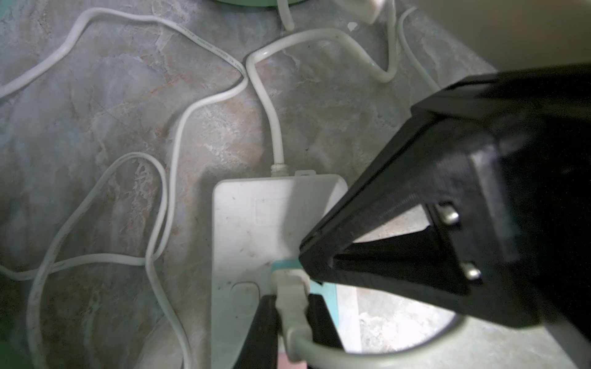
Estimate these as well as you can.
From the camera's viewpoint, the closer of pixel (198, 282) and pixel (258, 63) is pixel (198, 282).
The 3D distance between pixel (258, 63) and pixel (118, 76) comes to 11 centimetres.
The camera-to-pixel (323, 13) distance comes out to 16 centimetres.
